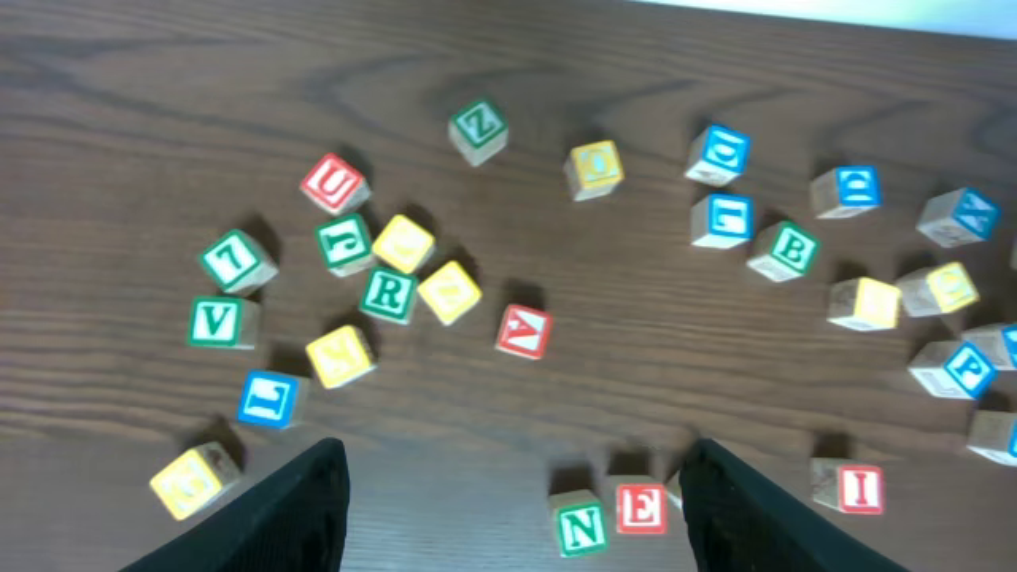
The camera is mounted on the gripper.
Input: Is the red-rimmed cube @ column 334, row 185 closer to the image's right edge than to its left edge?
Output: no
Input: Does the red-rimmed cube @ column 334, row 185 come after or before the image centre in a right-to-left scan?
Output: after
